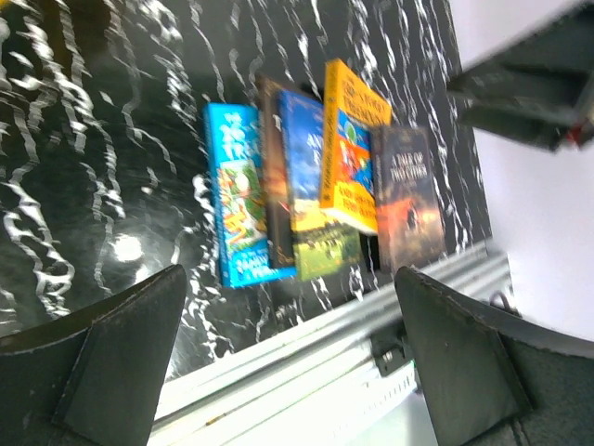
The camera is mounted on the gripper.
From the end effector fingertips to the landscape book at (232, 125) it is 28.8cm.
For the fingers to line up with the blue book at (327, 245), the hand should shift 3.5cm right.
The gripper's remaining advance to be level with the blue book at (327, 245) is 18.1cm.
